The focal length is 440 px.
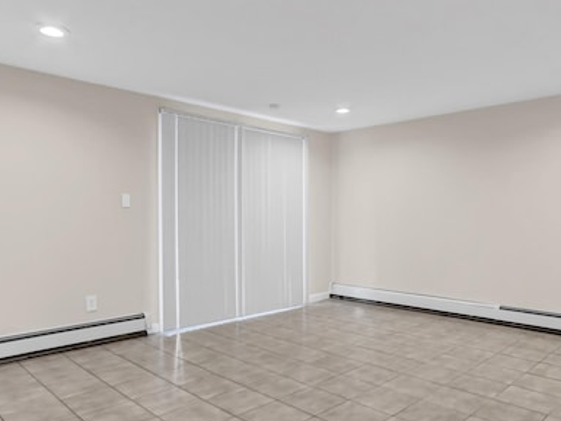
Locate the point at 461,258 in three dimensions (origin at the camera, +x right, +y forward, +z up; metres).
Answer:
(2.21, 5.21, -0.58)

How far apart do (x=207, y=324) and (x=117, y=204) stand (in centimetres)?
168

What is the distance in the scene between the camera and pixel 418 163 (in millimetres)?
5650

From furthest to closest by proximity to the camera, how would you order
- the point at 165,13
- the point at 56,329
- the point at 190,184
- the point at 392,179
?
the point at 392,179 → the point at 190,184 → the point at 56,329 → the point at 165,13

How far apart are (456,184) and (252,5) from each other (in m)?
3.64

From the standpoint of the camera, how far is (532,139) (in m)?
4.64

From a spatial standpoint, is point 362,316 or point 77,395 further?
point 362,316

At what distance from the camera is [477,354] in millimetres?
3819

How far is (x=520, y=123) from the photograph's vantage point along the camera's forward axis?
472cm

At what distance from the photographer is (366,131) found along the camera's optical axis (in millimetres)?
6278

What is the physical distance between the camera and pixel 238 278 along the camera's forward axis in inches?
213

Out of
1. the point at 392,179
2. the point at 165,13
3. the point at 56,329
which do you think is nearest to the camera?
the point at 165,13

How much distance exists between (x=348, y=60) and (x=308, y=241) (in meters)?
3.28

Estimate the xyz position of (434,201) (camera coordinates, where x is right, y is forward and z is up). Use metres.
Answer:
(1.98, 5.48, 0.11)

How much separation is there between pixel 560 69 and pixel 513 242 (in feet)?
6.38

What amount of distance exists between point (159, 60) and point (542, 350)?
4225 millimetres

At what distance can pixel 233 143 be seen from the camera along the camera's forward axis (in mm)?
5353

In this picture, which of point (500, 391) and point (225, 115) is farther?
point (225, 115)

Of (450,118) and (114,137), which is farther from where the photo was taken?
(450,118)

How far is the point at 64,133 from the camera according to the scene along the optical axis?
4125 mm

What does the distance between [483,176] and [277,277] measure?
113 inches

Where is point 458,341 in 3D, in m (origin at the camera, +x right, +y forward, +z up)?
(1.77, 4.23, -1.30)

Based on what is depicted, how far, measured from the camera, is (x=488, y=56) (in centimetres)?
334
